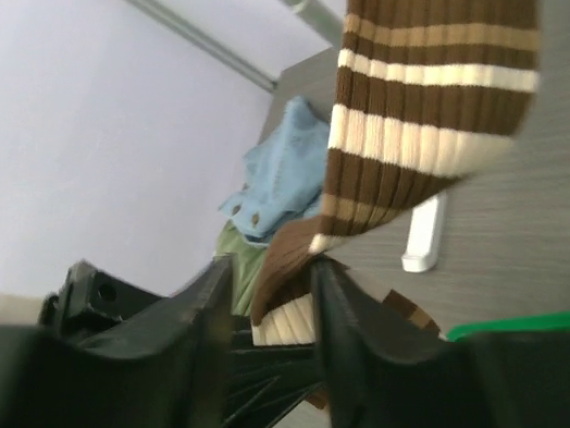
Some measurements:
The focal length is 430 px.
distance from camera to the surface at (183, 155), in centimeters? 92.2
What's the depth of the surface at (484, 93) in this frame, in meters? 0.130
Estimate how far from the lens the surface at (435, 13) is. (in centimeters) 13.5
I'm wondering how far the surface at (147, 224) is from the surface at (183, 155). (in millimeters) 169
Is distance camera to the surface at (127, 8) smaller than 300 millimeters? No
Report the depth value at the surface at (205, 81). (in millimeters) 951
